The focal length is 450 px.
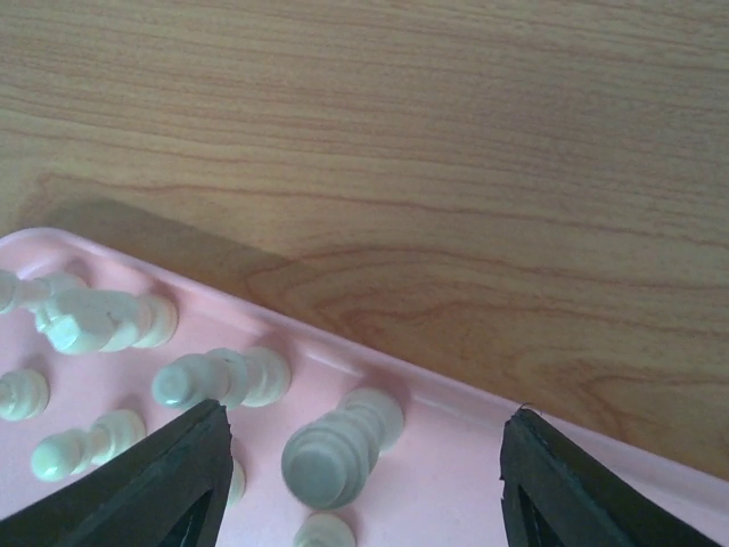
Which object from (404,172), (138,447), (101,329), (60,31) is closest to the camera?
(138,447)

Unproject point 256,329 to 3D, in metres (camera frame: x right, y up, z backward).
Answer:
(-0.031, -0.017, -0.129)

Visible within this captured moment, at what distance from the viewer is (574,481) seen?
6.2cm

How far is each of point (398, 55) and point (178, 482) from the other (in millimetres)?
125

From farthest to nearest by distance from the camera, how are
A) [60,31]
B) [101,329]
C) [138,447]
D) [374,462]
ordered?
[60,31], [101,329], [374,462], [138,447]

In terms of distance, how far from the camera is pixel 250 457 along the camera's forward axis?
127 mm

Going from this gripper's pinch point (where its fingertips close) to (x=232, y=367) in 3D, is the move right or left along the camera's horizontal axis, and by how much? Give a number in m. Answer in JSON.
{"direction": "left", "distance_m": 0.031}

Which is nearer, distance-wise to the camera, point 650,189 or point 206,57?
point 650,189

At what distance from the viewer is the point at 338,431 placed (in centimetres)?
8.0

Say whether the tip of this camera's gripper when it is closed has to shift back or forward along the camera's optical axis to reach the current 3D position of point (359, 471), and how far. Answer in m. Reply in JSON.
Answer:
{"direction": "back", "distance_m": 0.018}

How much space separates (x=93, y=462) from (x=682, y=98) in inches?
7.31

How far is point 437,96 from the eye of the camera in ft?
0.428

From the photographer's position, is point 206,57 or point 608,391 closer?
point 608,391

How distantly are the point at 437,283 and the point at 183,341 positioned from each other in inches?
3.10

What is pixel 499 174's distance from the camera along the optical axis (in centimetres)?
12.4

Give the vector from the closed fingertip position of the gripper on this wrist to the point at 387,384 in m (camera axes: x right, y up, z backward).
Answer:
(0.005, 0.004, -0.023)

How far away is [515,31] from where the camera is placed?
0.128m

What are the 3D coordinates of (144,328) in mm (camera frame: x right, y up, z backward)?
(-62, -16, -124)

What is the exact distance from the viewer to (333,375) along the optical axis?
12.4cm

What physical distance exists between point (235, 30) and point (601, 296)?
0.141 meters

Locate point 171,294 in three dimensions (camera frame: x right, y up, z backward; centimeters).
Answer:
(-5.9, -0.7, -13.5)

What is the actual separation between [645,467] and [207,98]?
6.38 inches

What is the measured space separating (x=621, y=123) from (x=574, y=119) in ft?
0.039

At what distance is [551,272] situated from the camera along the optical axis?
118 millimetres

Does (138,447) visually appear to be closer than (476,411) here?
Yes

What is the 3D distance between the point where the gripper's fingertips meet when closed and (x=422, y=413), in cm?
2.7

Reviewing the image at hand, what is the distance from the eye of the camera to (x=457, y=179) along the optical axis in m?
0.127
